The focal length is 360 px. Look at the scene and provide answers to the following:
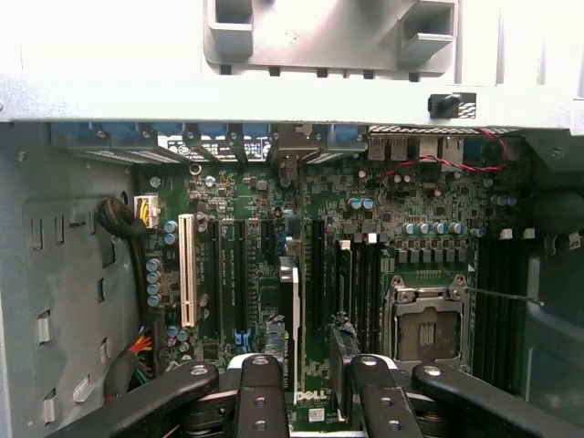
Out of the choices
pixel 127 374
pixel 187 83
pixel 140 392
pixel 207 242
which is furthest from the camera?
pixel 207 242

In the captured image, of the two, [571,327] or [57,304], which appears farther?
[571,327]

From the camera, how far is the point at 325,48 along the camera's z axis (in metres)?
0.294

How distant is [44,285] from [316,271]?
0.603 ft

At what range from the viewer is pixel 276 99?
0.434 feet

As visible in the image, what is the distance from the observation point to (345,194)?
0.290 metres

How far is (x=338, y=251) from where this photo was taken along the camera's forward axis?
0.284 metres

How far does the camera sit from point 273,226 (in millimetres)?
287

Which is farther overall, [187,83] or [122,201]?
[122,201]

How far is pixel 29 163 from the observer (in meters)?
0.152

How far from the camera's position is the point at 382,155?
10.82 inches

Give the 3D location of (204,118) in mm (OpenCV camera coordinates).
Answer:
(-32, -38, 131)

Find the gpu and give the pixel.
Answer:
[289,311]

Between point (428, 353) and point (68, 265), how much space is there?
27.8 cm

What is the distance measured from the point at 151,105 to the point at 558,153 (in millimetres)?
251

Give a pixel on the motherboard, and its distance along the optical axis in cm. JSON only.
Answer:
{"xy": [402, 228], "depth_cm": 29.6}

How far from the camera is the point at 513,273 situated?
0.307m

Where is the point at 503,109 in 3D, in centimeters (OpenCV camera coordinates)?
(8.4, -4.5, 14.2)

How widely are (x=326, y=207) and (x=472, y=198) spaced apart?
4.92 inches
